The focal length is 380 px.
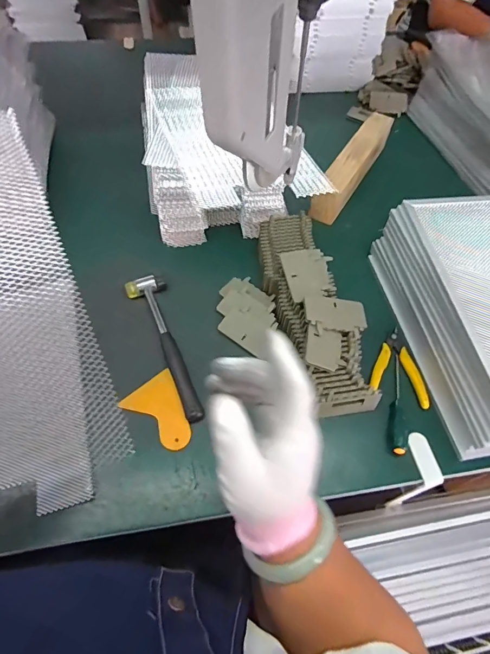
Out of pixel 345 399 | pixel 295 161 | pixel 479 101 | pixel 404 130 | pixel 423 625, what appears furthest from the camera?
pixel 404 130

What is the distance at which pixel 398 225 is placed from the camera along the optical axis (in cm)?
57.1

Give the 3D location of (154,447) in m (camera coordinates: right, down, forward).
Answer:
(-0.111, 0.149, 0.474)

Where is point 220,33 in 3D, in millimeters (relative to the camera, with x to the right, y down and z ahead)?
(-10, -115, 150)

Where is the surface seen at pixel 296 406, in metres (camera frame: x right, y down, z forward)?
(0.033, 0.050, 0.243)

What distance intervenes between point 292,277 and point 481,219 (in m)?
0.29

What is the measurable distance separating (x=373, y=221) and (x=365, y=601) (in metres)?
0.59

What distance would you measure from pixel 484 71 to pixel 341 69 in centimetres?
29.7

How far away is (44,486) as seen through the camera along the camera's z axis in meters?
0.44

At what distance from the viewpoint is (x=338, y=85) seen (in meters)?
0.92

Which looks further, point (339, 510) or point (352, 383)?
point (339, 510)

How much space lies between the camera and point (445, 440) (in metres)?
0.49

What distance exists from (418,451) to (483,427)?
82 millimetres

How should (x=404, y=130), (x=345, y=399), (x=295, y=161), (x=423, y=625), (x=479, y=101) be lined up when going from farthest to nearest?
(x=404, y=130)
(x=479, y=101)
(x=423, y=625)
(x=345, y=399)
(x=295, y=161)

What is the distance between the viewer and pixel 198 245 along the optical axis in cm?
65.3

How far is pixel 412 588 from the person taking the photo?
53.5cm

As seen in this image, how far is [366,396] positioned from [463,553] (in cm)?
30.1

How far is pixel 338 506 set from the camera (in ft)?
1.92

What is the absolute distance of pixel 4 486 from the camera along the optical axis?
0.43m

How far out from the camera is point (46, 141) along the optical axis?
0.72 m

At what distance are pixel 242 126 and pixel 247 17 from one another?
47 mm

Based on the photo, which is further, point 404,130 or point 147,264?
point 404,130
